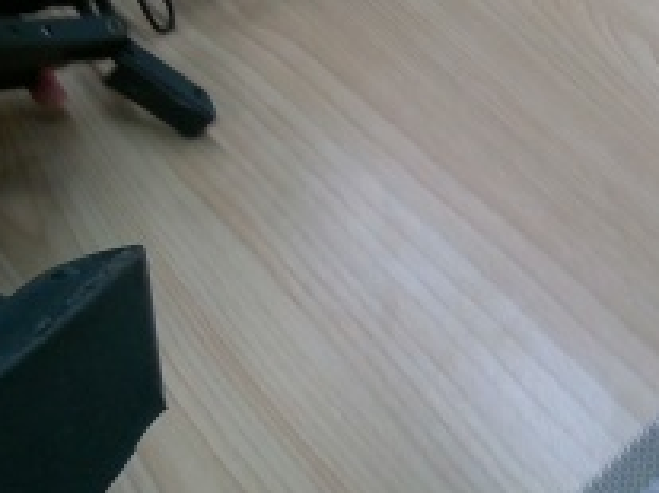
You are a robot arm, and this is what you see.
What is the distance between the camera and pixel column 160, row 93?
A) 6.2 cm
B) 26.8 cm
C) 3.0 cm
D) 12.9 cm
B
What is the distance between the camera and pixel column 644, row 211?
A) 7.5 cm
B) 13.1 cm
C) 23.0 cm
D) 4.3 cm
C
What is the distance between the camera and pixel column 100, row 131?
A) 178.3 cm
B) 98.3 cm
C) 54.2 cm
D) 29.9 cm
D
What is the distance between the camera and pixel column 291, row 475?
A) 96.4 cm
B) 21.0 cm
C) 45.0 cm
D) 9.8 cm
B
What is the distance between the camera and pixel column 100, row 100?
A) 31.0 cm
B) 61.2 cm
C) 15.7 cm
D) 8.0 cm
A
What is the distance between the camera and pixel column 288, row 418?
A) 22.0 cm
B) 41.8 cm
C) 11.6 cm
A
